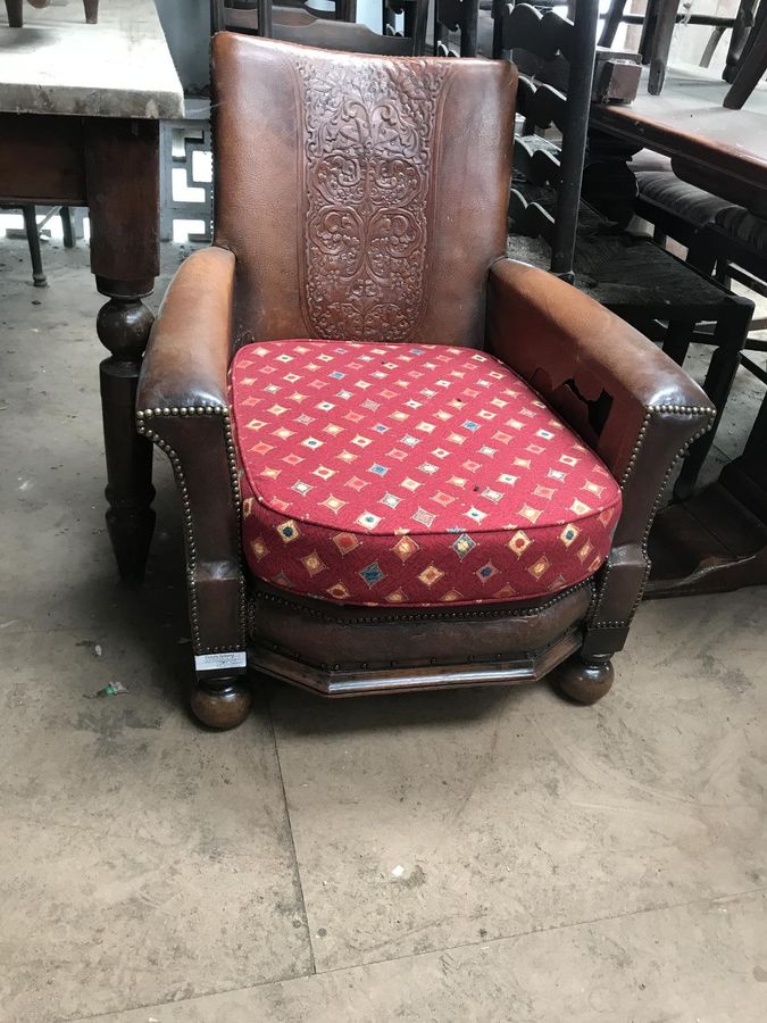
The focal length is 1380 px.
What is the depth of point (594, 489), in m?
1.945
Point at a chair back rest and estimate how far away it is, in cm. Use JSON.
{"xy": [360, 190], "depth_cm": 226.6}
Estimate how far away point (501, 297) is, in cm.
230.4
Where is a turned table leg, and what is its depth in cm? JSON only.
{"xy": [125, 315], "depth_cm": 209.2}
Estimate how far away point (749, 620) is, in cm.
244.2
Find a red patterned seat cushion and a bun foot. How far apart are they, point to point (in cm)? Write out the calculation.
Red patterned seat cushion: at (411, 477), depth ≈ 191.8 cm
Bun foot: at (222, 703), depth ≈ 201.8 cm
Offset in the image plane ≈ 42.6 cm
Depth offset = 201.8 - 191.8 = 10.0 cm
Total distance = √(offset in the image plane² + depth offset²) = √(42.6² + 10.0²) = 43.8 cm
